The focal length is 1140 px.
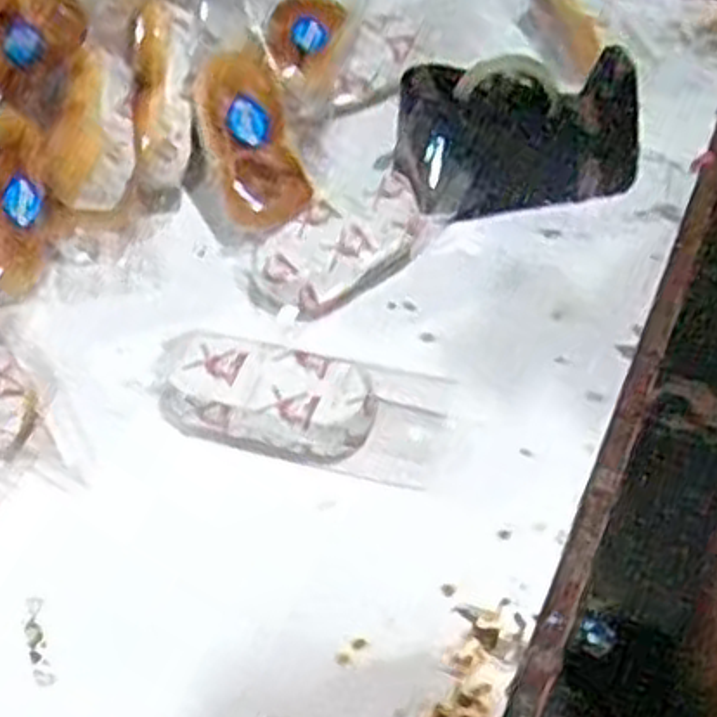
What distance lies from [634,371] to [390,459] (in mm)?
201

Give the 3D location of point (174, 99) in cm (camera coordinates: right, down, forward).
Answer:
(-14.2, -19.8, 90.7)

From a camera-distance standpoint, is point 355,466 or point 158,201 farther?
point 158,201

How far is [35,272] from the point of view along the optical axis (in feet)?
2.91

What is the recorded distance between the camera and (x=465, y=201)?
95.2 cm

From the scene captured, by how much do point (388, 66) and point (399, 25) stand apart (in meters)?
0.04

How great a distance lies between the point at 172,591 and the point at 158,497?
75 mm

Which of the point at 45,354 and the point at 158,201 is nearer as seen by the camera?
the point at 45,354

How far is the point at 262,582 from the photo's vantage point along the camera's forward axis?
71.3 centimetres

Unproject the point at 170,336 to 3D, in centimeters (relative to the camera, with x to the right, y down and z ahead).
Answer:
(-14.0, -1.5, 86.5)

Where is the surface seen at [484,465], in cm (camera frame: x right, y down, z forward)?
(8.7, 7.4, 78.1)

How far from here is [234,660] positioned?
26.51 inches

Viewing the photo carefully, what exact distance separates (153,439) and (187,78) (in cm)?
28.9

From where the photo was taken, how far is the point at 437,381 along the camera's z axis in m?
0.83

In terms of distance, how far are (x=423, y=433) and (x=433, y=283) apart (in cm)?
15.0

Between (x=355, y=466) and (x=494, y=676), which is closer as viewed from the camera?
(x=494, y=676)

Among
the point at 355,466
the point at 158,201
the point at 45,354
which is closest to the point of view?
the point at 355,466

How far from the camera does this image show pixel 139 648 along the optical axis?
2.235 feet

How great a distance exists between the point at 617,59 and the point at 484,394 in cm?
30.6

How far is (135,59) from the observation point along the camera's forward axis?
2.968 feet

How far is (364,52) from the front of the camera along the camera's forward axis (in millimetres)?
1069

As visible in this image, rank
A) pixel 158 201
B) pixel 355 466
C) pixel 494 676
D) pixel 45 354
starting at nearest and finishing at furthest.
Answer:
1. pixel 494 676
2. pixel 355 466
3. pixel 45 354
4. pixel 158 201

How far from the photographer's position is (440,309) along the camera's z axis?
2.877 feet
